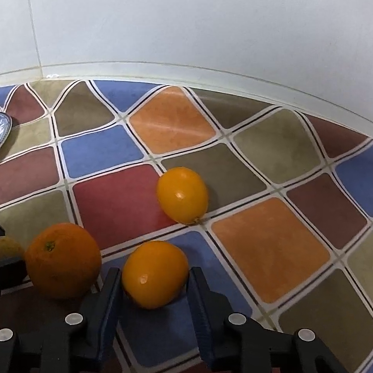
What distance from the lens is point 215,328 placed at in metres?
0.073

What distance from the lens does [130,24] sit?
20.7 cm

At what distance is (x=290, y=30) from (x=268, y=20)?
23 mm

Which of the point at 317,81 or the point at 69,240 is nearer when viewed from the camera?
the point at 69,240

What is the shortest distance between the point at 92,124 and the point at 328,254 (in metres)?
0.256

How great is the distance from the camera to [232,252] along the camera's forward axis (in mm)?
144

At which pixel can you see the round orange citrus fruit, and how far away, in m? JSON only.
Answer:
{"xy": [182, 195], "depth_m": 0.144}

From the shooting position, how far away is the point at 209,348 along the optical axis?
2.61 inches

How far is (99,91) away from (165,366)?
9.88 inches

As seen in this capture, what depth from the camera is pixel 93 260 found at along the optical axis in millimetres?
108

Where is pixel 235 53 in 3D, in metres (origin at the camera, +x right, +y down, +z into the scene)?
(0.052, -0.132, 0.208)

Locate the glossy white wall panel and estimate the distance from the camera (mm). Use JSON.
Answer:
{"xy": [229, 12], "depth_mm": 181}

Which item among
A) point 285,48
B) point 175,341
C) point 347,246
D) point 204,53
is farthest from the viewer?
point 204,53

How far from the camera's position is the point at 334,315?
11.4cm

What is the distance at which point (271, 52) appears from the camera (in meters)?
0.197

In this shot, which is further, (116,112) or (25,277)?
(116,112)

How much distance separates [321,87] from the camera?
0.667 ft

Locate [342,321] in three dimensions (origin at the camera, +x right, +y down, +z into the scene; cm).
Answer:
(10.4, 8.1, 11.1)

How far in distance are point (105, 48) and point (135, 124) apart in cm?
10.4
